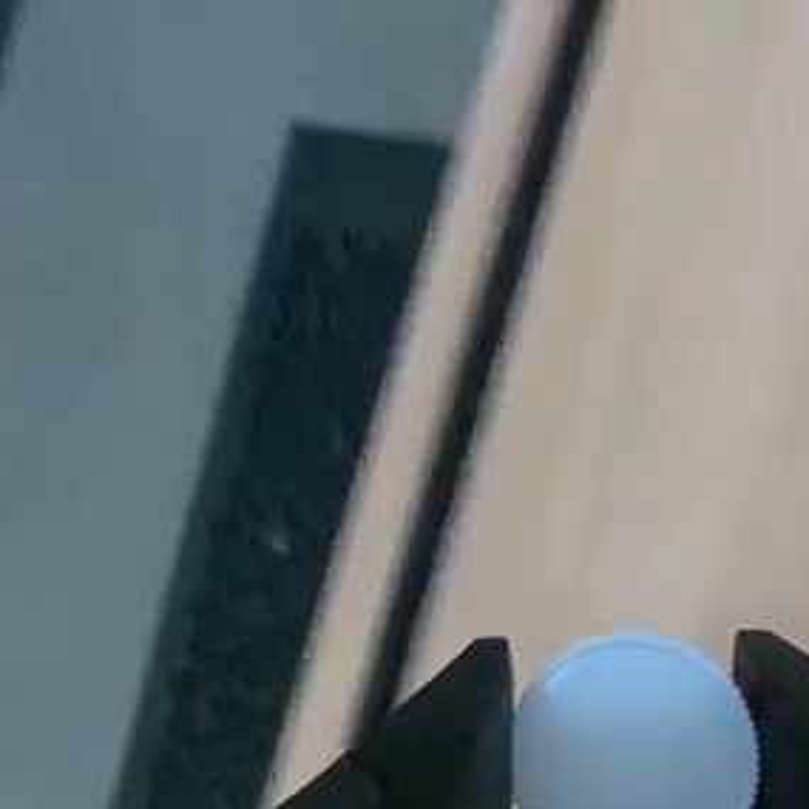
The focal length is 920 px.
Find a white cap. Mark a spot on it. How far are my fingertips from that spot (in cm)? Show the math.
Where the fingertips would meet: at (616, 681), depth: about 11.0 cm
White cap: at (631, 753), depth: about 9.2 cm
Forward = object depth - fingertip depth = 9.2 - 11.0 = -1.8 cm
Right of the fingertips: about 0.0 cm
Down from the fingertips: about 0.4 cm
Total distance = sqrt(forward^2 + right^2 + down^2) = sqrt((-1.8)^2 + 0.0^2 + 0.4^2) = 1.8 cm
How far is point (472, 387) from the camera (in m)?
0.206
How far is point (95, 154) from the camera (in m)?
1.318
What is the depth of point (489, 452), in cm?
19.8
